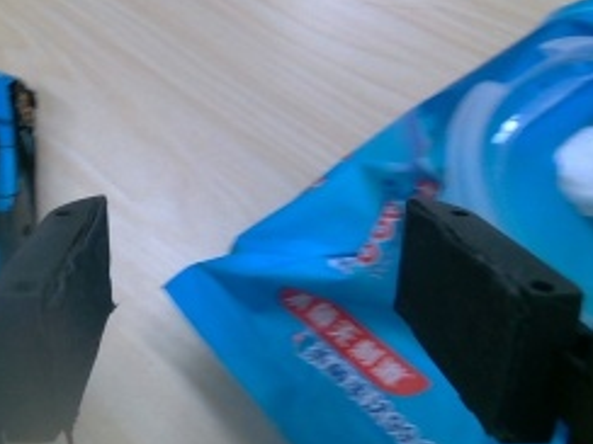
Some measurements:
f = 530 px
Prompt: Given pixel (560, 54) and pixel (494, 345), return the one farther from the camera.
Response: pixel (560, 54)

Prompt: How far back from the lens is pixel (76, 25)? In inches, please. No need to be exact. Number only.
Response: 11

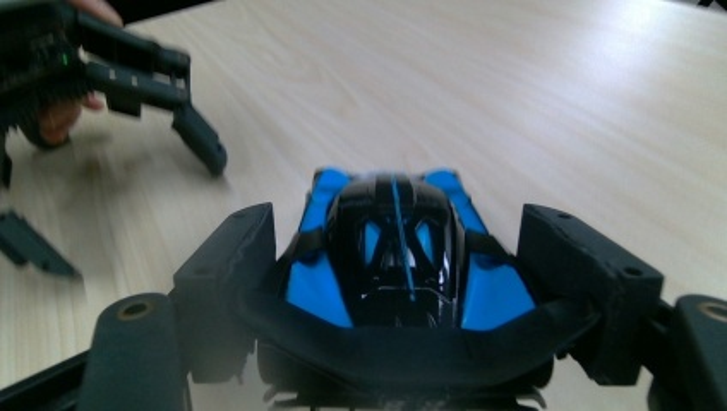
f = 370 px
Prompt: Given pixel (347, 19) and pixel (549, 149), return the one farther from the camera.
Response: pixel (347, 19)

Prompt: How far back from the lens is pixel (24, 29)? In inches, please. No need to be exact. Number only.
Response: 7

